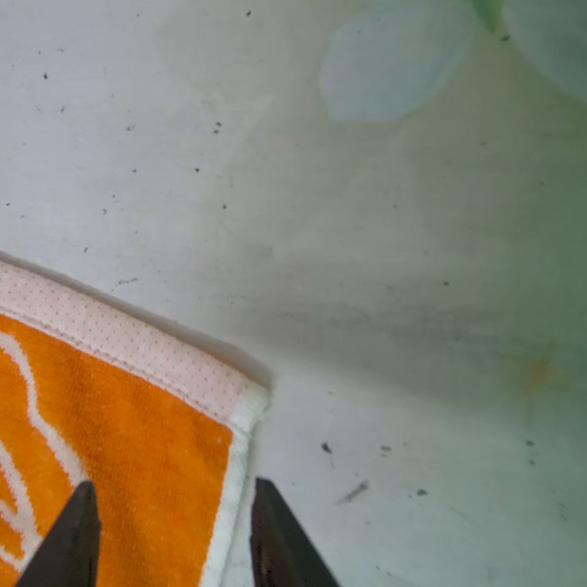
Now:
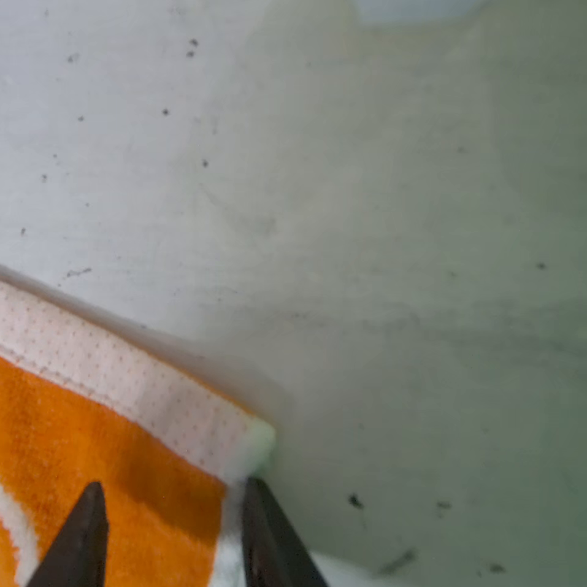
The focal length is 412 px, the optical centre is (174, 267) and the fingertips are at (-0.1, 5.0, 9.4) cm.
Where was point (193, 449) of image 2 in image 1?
[209, 405]
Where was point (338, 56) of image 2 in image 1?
[316, 140]
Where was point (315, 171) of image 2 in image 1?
[300, 215]
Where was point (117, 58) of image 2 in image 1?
[163, 130]
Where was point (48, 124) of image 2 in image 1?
[109, 173]
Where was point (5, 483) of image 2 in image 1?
[66, 437]
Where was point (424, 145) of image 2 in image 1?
[371, 201]
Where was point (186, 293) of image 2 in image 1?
[207, 297]
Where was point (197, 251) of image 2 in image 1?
[216, 267]
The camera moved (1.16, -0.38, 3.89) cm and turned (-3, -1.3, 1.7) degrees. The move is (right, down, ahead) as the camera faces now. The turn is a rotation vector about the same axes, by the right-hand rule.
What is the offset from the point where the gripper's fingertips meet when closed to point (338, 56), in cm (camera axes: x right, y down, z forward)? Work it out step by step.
Match in image 1: (316, 140)
Lens distortion: small
Without the rotation = (316, 140) rotated by (3, 1.3, -1.7) degrees = (325, 110)
Parallax in y = 110 - 56 = 54 px
Pixels from centre = 110 - 267 = -157 px
Depth = (focal length * move down - pixels from centre * move ahead) / parallax = (412 * (-0.38) - (-157) * 3.89) / 54 = (-156.56 - (-610.73)) / 54 = 454.17 / 54 = 8.4 cm
Right of the camera ≈ 3.4 cm
Down from the camera ≈ -4.0 cm
Offset = (right, down, depth) - fingertips = (3.4, -4.0, 8.4) - (-0.1, 5.0, 9.4) = (3.5, -9.0, -1.0) cm
Between the fingers? no
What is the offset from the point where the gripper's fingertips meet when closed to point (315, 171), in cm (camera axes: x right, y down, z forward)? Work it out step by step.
Match in image 1: (300, 215)
Lens distortion: small
Without the rotation = (300, 215) rotated by (3, 1.3, -1.7) degrees = (309, 189)
Parallax in y = 189 - 171 = 18 px
Pixels from centre = 189 - 267 = -78 px
Depth = (focal length * move down - pixels from centre * move ahead) / parallax = (412 * (-0.38) - (-78) * 3.89) / 18 = (-156.56 - (-303.42)) / 18 = 146.86 / 18 = 8.2 cm
Right of the camera = (x - centre x) * depth / focal length = (315 - 174) * 8.2 / 412 = 2.8 cm
Down from the camera = (y - centre y) * depth / focal length = (171 - 267) * 8.2 / 412 = -1.9 cm
Offset = (right, down, depth) - fingertips = (2.8, -1.9, 8.2) - (-0.1, 5.0, 9.4) = (2.9, -6.9, -1.2) cm
Between the fingers? no
